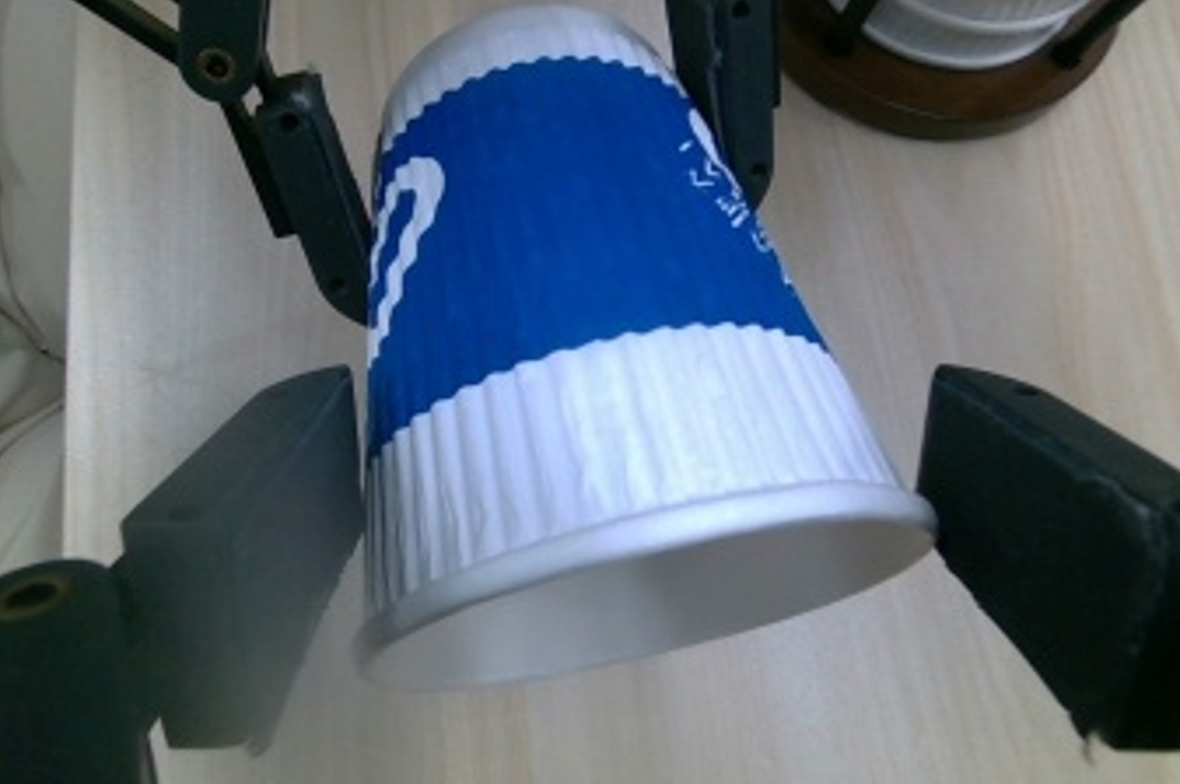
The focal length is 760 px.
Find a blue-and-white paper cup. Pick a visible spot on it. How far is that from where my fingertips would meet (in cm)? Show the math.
Where the fingertips would meet: at (629, 407), depth ≈ 11.2 cm
Blue-and-white paper cup: at (635, 495), depth ≈ 7.0 cm
Forward = object depth - fingertip depth = 7.0 - 11.2 = -4.2 cm
Right of the fingertips ≈ -0.3 cm
Down from the fingertips ≈ 0.6 cm
Distance = sqrt(forward^2 + right^2 + down^2) = sqrt((-4.2)^2 + (-0.3)^2 + 0.6^2) = 4.3 cm
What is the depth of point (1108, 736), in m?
0.067
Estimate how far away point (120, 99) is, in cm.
20.6
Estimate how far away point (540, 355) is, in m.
0.081
